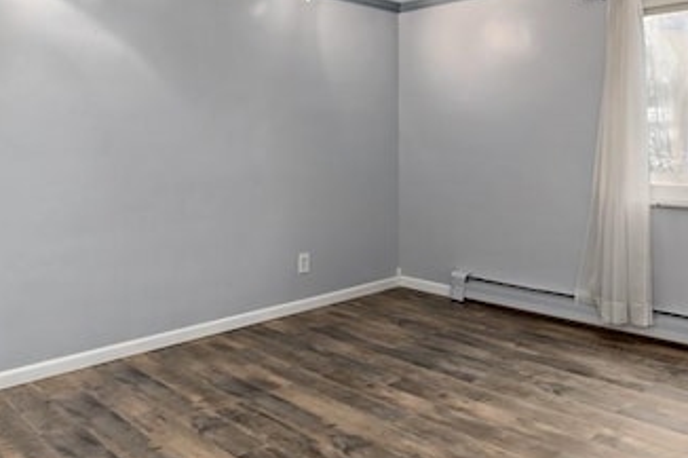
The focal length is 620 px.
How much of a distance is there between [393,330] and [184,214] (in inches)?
64.9

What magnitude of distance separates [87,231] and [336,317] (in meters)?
1.94

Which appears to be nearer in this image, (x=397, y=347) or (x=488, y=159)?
(x=397, y=347)

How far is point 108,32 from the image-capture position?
3.55 metres

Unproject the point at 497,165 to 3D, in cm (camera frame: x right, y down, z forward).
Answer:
(120, -51, 495)

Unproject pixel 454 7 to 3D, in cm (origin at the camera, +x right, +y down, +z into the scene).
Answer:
(91, -184, 502)

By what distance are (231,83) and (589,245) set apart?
8.98 ft

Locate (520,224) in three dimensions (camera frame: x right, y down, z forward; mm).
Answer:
(1342, -50, 4862)

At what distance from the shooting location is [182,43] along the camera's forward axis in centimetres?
390

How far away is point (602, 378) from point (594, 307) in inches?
37.5

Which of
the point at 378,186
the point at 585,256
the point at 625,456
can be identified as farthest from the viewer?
the point at 378,186

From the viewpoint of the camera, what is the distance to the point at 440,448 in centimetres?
281

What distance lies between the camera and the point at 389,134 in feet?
18.0

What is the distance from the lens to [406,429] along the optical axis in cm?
299

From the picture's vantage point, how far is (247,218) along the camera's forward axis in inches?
175

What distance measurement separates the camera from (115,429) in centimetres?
293

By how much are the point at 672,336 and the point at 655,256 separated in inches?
20.2

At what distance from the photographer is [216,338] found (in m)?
4.23

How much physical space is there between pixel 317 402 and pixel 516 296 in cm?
221

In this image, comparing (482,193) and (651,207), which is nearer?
(651,207)

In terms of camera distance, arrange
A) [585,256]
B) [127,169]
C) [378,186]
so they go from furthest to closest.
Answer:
[378,186]
[585,256]
[127,169]

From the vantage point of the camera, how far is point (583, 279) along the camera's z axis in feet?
14.8

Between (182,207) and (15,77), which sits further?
(182,207)
